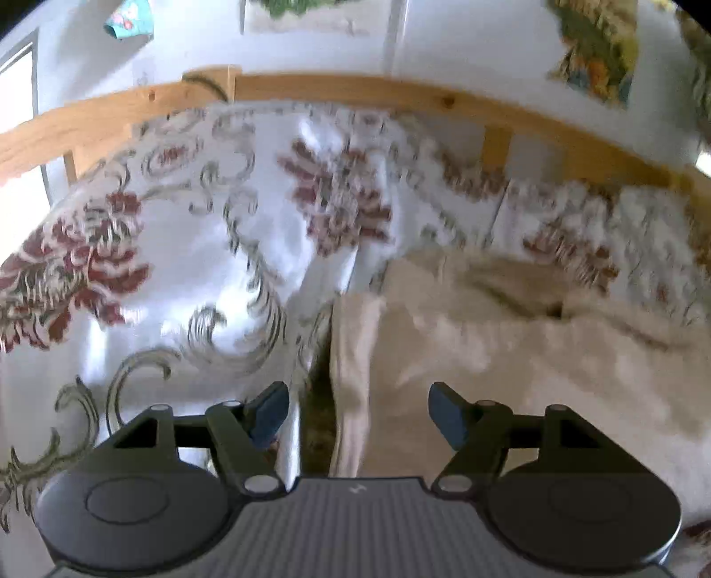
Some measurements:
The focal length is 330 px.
Q: Find out if point (x=97, y=214) is farther than 18 inches from the camera
(Y/N)
A: N
Q: Which has the larger distance to the camera, point (x=167, y=246) or point (x=201, y=62)?
A: The more distant is point (x=201, y=62).
Q: What is the distance between the camera and point (x=134, y=358), in inches?
A: 6.0 inches.
Q: Check whether point (x=78, y=289) lies at a greater depth than point (x=250, y=169). (Y/N)
A: N
Q: distance camera point (x=417, y=93)
Report lengths in inches.
A: Depth: 18.7 inches.
Q: Between point (x=250, y=169) and point (x=417, y=93), what's the distance, in inches?
A: I'd say 14.2 inches.
